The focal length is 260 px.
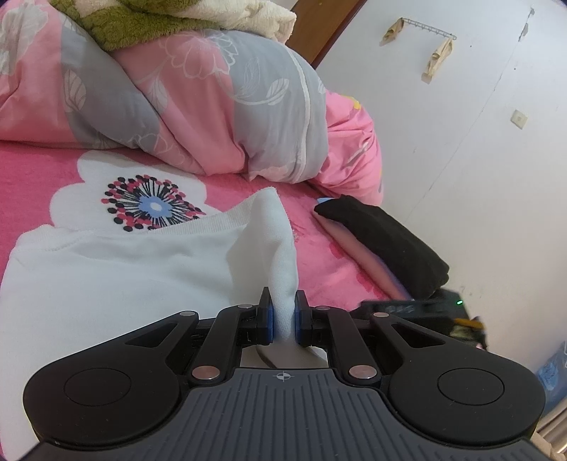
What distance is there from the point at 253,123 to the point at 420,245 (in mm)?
423

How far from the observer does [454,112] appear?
113.5 centimetres

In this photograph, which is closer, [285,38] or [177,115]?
[177,115]

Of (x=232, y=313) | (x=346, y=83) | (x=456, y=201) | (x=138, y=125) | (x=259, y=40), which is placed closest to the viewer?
(x=232, y=313)

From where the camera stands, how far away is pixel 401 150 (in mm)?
1355

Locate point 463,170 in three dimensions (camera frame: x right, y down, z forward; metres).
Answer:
(0.925, -0.323, 1.121)

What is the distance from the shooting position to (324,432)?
0.138ft

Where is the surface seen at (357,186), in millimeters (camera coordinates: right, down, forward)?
(192, -123, 676)

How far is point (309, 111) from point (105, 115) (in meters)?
0.340

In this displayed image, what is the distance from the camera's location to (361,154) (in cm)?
64.3

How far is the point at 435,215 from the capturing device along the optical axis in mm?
1219

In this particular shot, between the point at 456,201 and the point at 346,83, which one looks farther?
the point at 346,83

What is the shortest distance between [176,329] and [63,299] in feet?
0.352

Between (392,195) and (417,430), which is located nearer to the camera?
(417,430)

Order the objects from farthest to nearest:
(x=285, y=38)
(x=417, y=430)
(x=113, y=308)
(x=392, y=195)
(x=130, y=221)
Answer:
(x=392, y=195) > (x=285, y=38) > (x=130, y=221) > (x=113, y=308) > (x=417, y=430)

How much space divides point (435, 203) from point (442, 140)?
353 millimetres

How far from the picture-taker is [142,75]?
0.257 m

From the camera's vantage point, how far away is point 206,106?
0.322m

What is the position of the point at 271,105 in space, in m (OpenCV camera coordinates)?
(-0.020, -0.199, 0.383)

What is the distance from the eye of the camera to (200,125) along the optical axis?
0.339m

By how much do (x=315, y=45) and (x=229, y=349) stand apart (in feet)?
7.671

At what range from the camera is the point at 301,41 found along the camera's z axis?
1.881 metres

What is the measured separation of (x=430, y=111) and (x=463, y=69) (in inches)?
14.98
